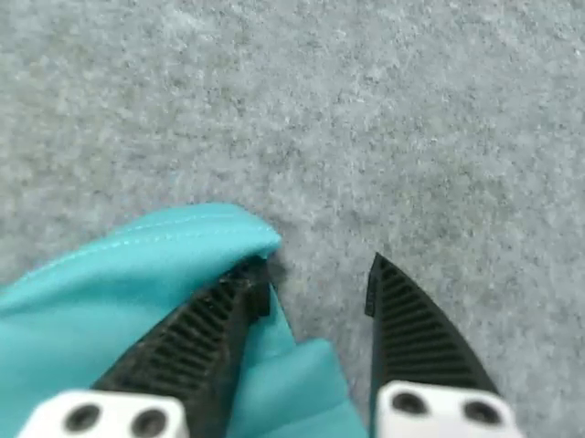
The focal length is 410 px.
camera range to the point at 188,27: 5 inches
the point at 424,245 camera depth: 6 inches
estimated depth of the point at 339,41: 6 inches
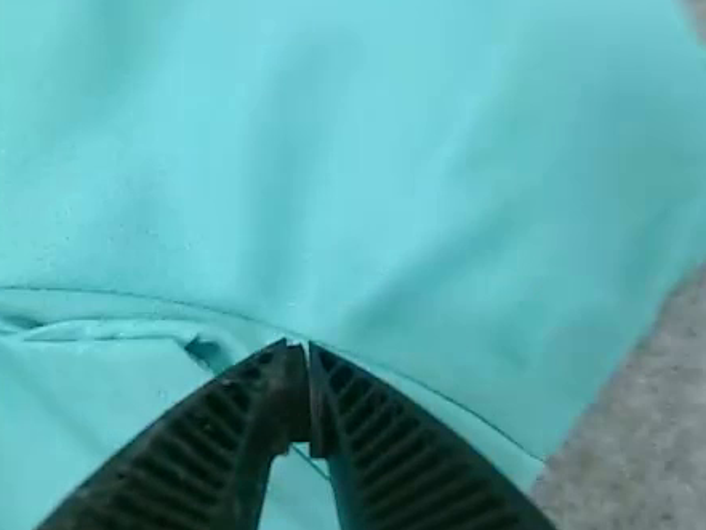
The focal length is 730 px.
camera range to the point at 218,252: 6 inches
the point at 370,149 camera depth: 6 inches
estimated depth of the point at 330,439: 4 inches
